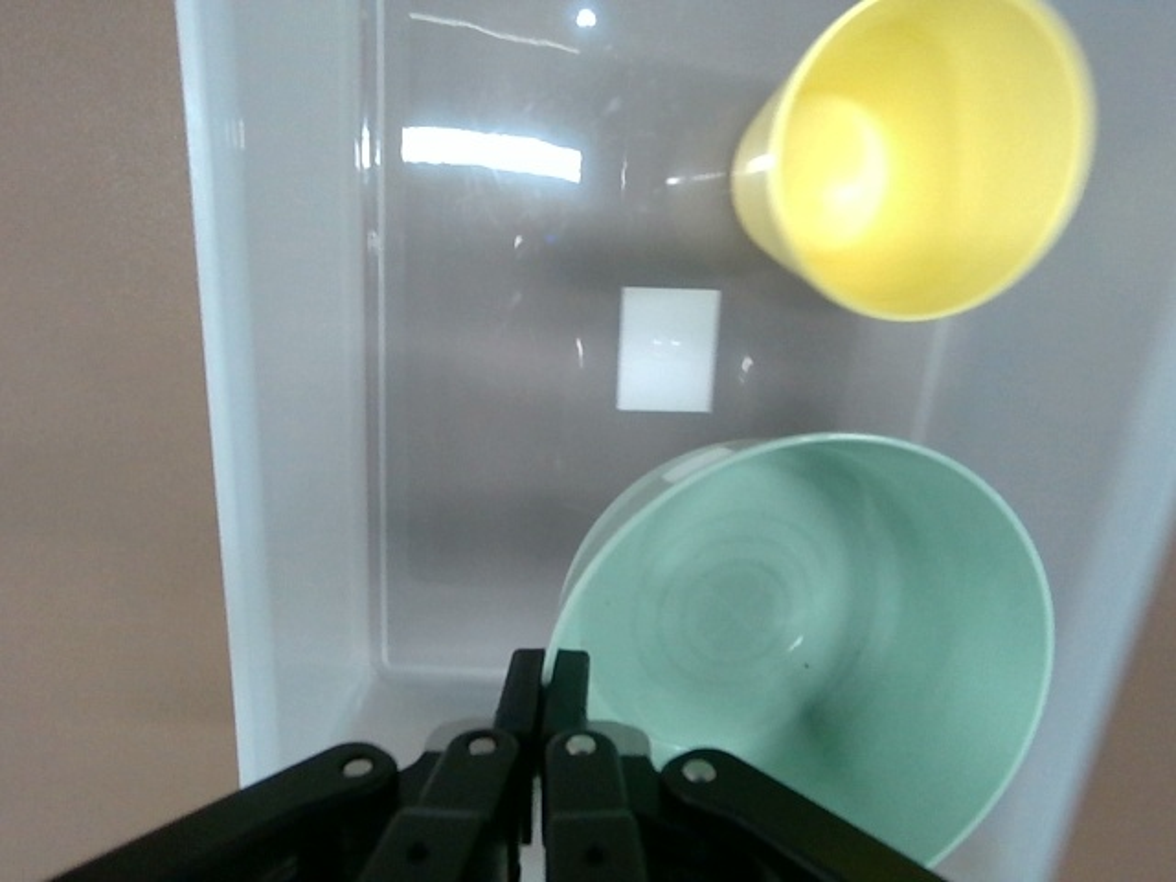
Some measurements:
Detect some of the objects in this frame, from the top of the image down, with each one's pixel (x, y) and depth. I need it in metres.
yellow cup: [921, 157], 0.227 m
clear plastic bin: [423, 226], 0.247 m

